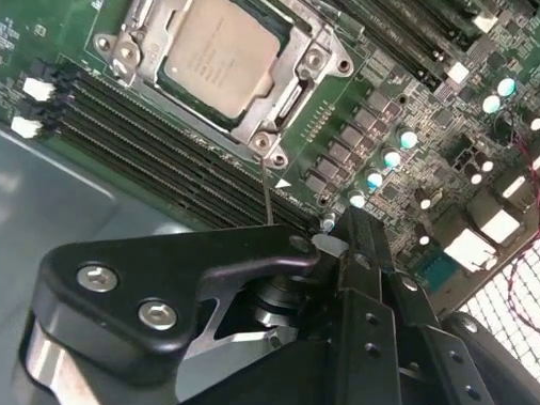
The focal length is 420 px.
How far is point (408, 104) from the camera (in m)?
0.208
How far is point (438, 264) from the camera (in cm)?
24.9
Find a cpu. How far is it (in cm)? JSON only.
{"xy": [220, 55], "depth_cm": 18.9}
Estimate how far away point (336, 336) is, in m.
0.086
